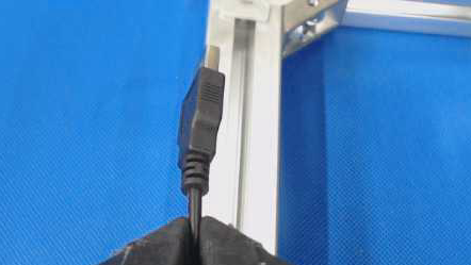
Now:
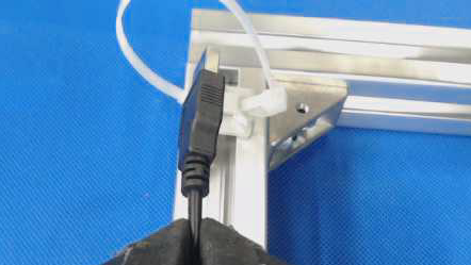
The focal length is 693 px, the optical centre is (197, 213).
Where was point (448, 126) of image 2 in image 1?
[439, 25]
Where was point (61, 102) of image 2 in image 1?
[101, 3]
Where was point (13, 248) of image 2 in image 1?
[61, 117]
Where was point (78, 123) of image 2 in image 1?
[116, 20]
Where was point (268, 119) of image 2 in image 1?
[283, 8]
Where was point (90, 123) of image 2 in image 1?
[126, 20]
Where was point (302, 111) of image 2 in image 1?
[312, 5]
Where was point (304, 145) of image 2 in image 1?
[313, 39]
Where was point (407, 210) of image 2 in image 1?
[401, 96]
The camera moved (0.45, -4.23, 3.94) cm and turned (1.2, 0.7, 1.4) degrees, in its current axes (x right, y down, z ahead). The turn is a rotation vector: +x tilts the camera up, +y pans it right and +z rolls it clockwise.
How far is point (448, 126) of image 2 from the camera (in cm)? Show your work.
Same point in image 1: (439, 25)
Lens distortion: small
With the camera's turn undone = (439, 25) rotated by (-1.2, -0.7, -1.4) degrees = (424, 36)
Disparity in y = 36 - 126 = -90 px
Pixels from centre = 36 - 213 = -177 px
Depth = (focal length * move down - pixels from centre * move ahead) / disparity = (693 * (-4.23) - (-177) * 3.94) / (-90) = (-2931.39 - (-697.38)) / (-90) = -2234.01 / (-90) = 24.8 cm
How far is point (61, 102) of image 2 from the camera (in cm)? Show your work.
Same point in image 1: (101, 3)
Lens distortion: small
With the camera's turn undone = (101, 3) rotated by (-1.2, -0.7, -1.4) degrees = (88, 21)
Disparity in y = 21 - 102 = -81 px
Pixels from centre = 21 - 213 = -192 px
Depth = (focal length * move down - pixels from centre * move ahead) / disparity = (693 * (-4.23) - (-192) * 3.94) / (-81) = (-2931.39 - (-756.48)) / (-81) = -2174.91 / (-81) = 26.9 cm
